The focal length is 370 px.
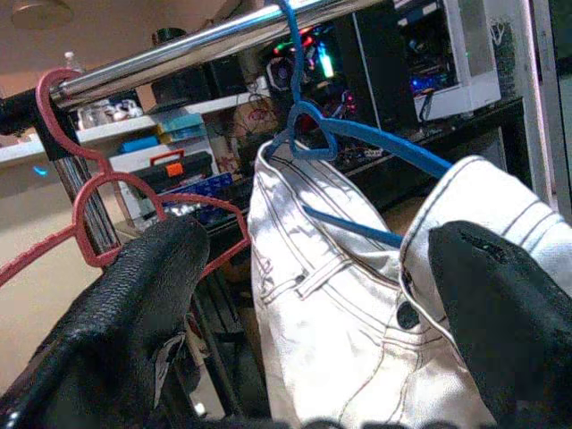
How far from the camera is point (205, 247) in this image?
97 mm

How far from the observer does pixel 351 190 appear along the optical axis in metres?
0.274

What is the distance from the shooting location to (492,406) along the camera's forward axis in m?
0.081

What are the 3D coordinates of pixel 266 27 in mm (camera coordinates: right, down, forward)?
(-17, -132, 257)

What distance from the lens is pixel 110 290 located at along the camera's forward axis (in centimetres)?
6.6

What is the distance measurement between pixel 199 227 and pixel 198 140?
1202mm

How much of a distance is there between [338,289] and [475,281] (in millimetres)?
146

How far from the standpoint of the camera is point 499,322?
0.241ft

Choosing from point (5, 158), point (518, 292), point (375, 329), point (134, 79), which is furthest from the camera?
point (5, 158)

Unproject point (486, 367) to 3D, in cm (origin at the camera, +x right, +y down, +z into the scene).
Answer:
(4.4, 3.4, 8.1)

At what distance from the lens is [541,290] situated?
2.65 inches

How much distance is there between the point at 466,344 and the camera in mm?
88

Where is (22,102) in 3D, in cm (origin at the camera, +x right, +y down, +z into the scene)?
(-21.1, -8.9, 28.6)

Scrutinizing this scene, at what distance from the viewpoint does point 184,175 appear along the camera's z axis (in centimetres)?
111.2

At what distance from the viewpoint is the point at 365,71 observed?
0.913 m

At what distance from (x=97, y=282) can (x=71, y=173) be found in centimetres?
28.3

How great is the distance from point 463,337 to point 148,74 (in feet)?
0.895

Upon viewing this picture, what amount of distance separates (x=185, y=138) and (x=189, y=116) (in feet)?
0.239

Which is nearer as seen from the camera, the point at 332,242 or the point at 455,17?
the point at 332,242

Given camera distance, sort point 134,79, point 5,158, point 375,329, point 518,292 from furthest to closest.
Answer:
point 5,158 > point 134,79 > point 375,329 > point 518,292

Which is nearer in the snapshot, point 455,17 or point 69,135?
point 69,135

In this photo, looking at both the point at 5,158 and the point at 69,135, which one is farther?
the point at 5,158

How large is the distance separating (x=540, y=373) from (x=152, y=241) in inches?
3.08
